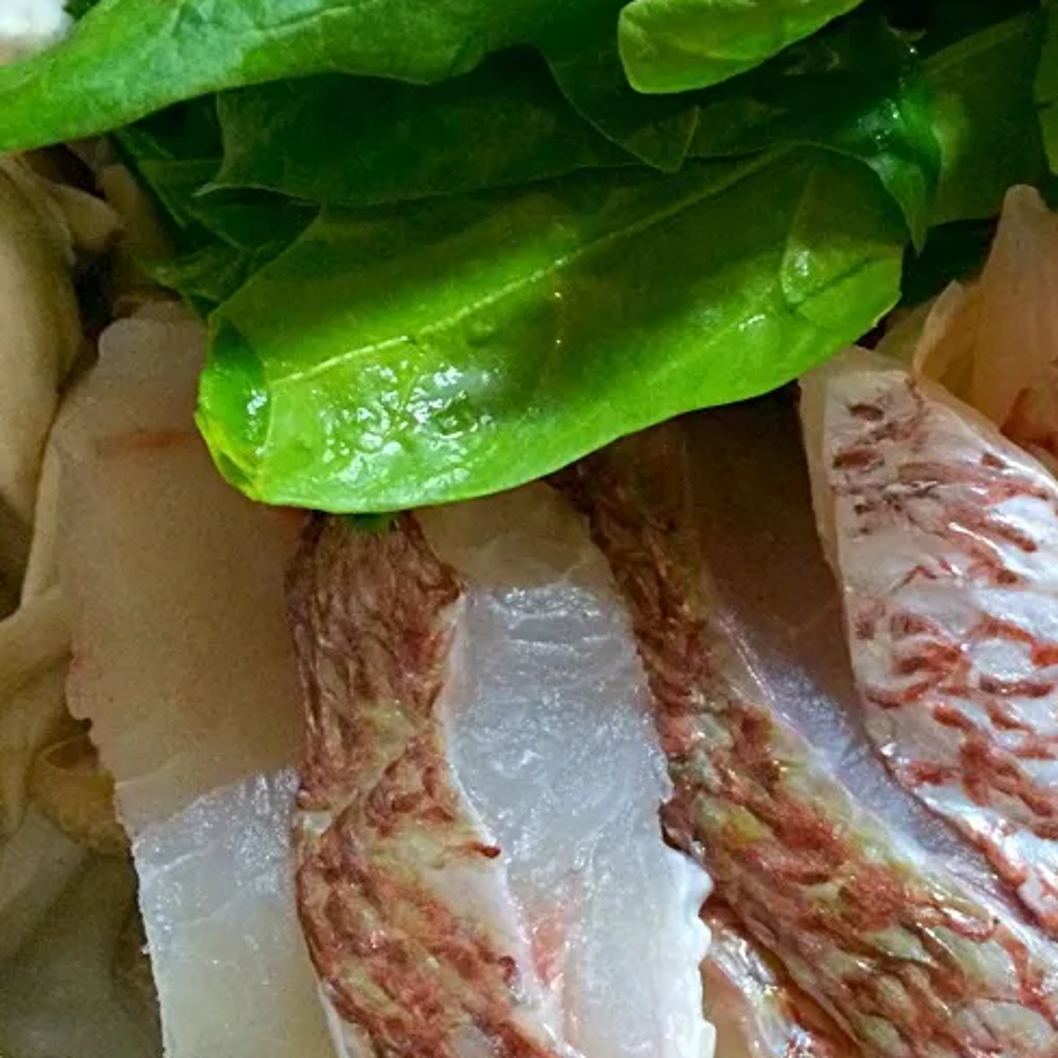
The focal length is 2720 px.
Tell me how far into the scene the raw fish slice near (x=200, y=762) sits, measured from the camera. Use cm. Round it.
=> 28 cm.
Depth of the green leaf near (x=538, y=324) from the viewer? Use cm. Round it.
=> 26 cm.
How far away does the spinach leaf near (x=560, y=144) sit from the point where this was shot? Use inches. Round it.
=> 10 in.
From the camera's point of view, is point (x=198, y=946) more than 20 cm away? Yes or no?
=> Yes.
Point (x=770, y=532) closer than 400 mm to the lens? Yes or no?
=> Yes.
